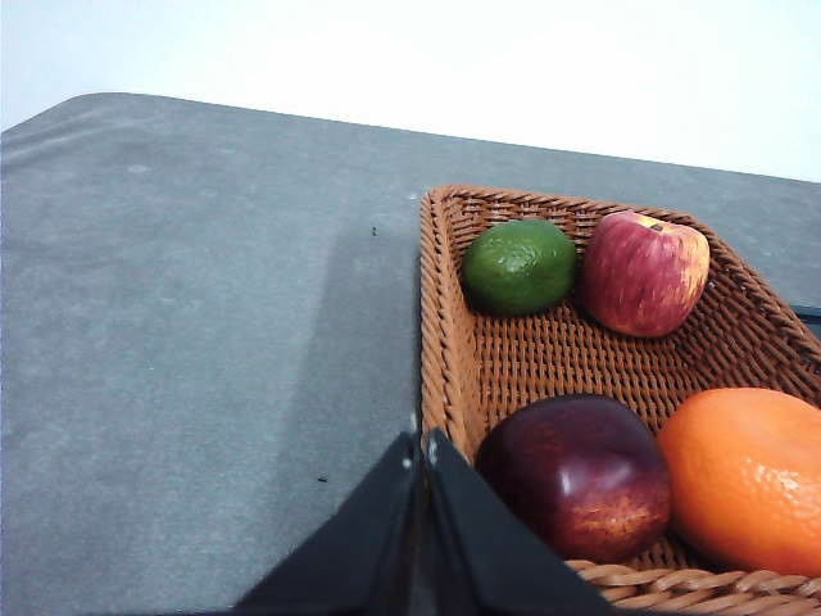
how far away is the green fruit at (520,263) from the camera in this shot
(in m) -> 0.336 meters
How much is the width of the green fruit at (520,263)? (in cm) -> 7.0 centimeters
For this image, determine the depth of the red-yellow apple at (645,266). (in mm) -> 328 millimeters
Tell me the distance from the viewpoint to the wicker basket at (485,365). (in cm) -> 32.3 centimeters
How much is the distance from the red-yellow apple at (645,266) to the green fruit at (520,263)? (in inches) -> 2.7 inches
